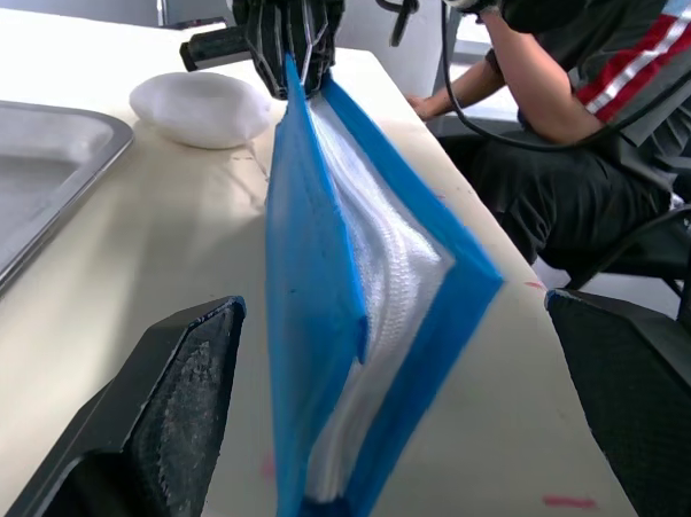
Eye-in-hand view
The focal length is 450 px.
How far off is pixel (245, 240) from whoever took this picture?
Around 22.3 cm.
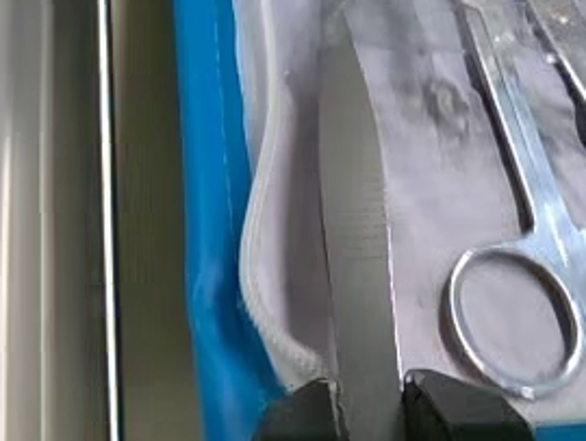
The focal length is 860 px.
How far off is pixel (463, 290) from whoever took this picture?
Around 14.2 cm.
